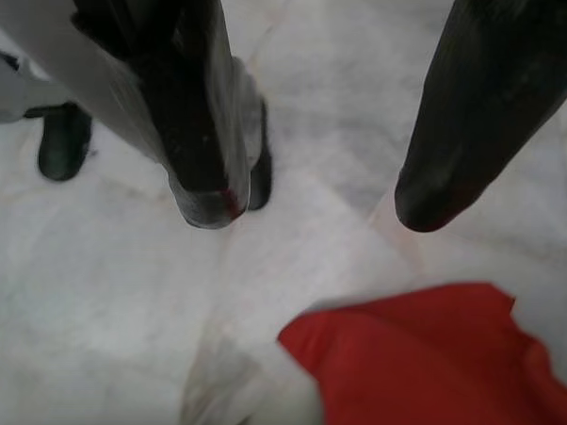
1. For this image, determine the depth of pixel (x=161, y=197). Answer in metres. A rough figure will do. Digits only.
0.62
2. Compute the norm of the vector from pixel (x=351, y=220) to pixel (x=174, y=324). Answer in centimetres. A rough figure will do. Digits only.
35
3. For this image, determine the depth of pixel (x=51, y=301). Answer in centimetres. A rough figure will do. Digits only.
62
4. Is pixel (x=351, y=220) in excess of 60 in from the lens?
No.
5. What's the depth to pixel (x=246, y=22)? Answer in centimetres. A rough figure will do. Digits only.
63
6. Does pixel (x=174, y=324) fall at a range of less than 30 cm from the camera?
No.
